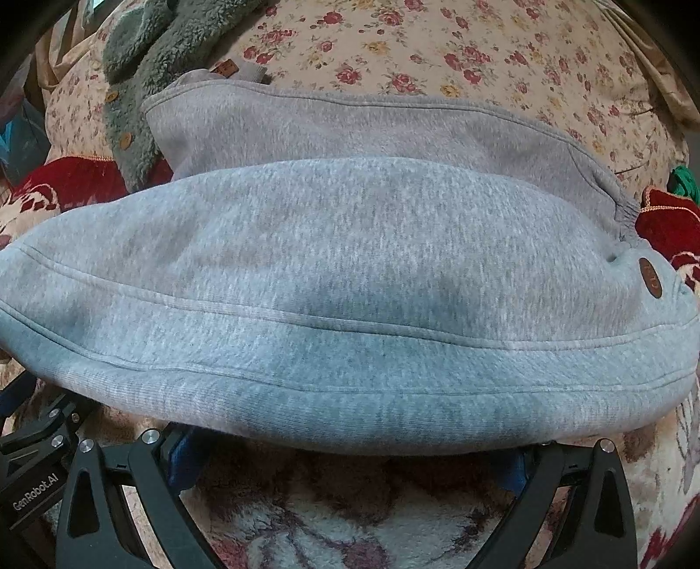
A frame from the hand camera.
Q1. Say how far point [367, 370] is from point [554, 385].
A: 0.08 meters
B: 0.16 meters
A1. A

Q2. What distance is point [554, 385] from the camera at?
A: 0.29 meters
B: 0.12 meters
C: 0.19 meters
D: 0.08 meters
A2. D

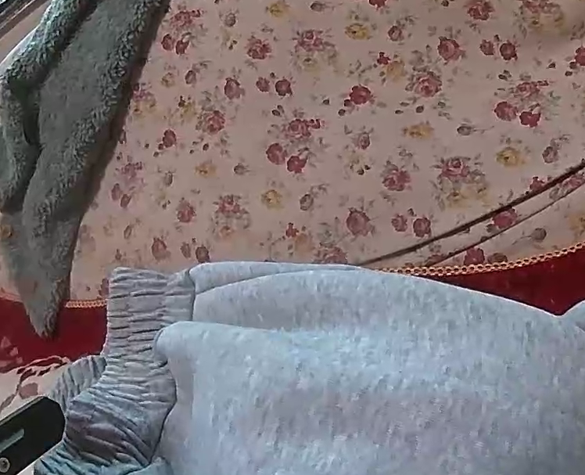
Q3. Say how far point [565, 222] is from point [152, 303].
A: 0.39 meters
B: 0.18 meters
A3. A

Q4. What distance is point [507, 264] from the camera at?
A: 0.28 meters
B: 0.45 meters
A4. B

